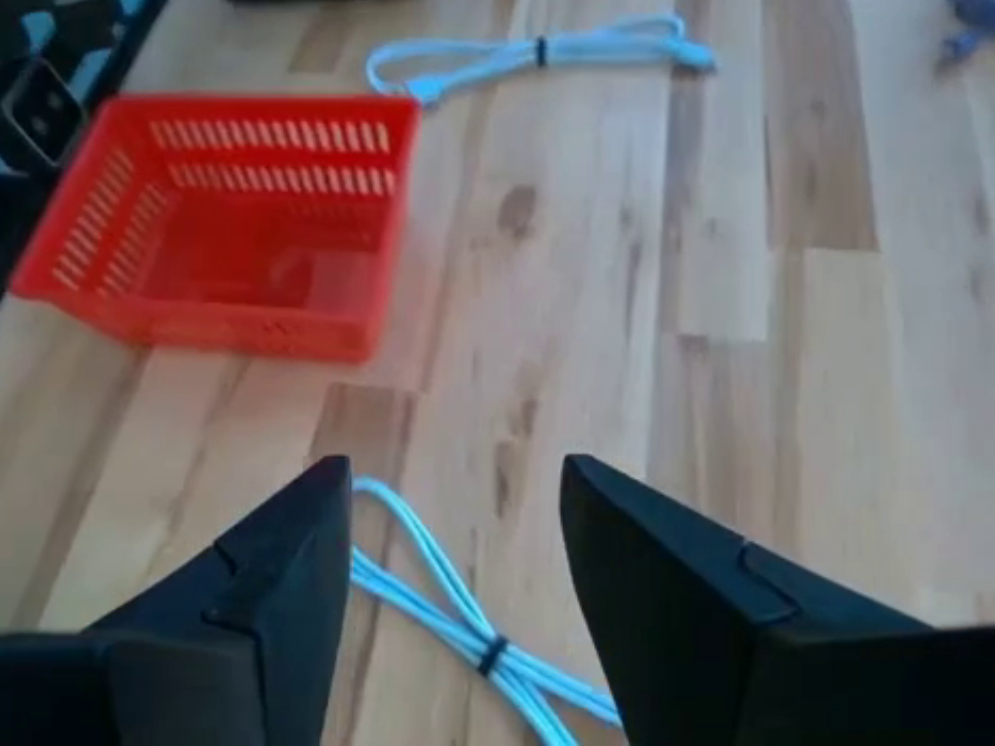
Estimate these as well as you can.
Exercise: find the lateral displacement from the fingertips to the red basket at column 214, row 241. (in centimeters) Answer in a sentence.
The left/right gap between the gripper fingers and the red basket at column 214, row 241 measures 10.4 centimeters to the left.

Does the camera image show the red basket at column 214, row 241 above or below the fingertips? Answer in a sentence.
In the camera image, the red basket at column 214, row 241 is above the fingertips.

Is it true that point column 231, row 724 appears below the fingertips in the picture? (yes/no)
Yes.

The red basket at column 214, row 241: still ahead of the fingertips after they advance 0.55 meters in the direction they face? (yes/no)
no

